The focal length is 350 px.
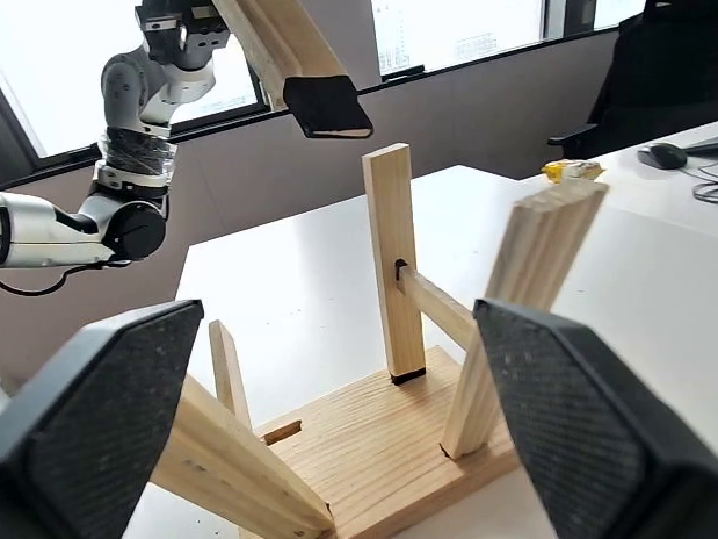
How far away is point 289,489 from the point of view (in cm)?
19.0

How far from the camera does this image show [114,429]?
6.2 cm

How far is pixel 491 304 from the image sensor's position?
9.3 centimetres

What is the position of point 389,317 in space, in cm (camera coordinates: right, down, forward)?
(2.7, 4.4, 31.8)

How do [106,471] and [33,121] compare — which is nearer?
[106,471]

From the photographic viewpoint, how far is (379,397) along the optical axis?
0.339m

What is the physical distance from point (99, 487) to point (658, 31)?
70.26 inches

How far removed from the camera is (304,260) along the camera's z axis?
0.684 m

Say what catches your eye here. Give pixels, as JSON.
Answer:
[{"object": "dark brown wall panel", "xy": [485, 120]}, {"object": "black office chair", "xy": [671, 85]}]

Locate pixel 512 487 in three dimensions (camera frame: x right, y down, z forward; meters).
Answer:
(0.118, 0.167, 0.265)

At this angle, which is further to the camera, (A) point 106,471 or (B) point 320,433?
(B) point 320,433

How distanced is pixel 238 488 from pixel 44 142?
1580 mm

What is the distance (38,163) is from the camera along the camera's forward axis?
119.1 centimetres

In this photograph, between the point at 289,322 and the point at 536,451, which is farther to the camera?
the point at 289,322

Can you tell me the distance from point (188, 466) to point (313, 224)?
2.365ft

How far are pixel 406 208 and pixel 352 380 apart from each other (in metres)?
0.216

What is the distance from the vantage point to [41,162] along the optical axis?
1.192 meters

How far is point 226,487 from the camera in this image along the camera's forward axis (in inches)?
6.28
